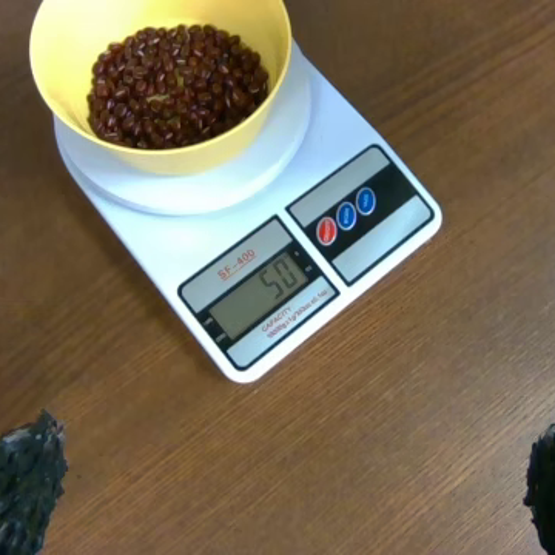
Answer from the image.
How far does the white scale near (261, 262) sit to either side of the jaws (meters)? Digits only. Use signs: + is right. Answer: -0.023
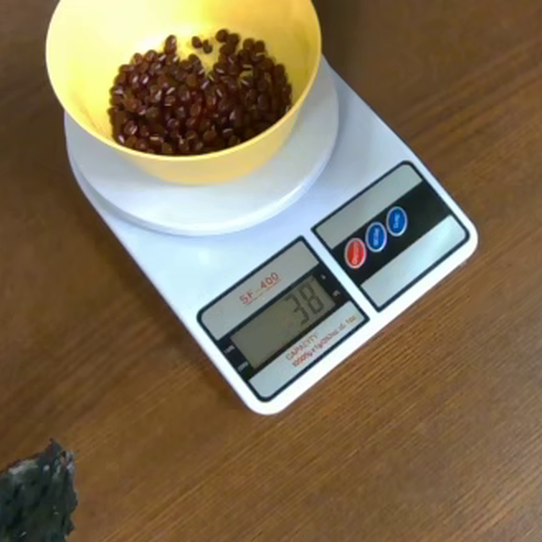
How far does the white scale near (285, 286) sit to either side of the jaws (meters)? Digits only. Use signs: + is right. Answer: -0.023
